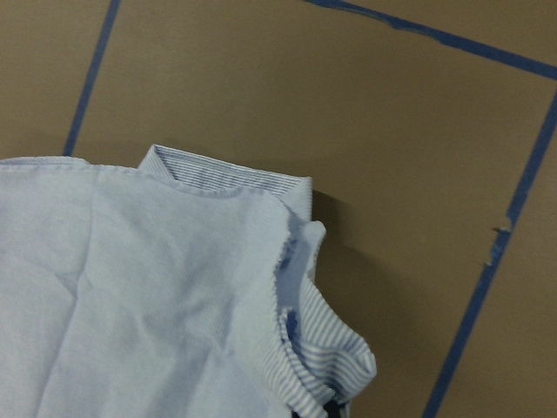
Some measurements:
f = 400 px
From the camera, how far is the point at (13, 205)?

15.3 in

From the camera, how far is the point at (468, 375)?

12.9 in

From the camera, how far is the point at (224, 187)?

13.7 in

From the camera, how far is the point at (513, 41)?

12.7 in

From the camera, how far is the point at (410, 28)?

13.3 in

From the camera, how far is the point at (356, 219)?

13.6 in

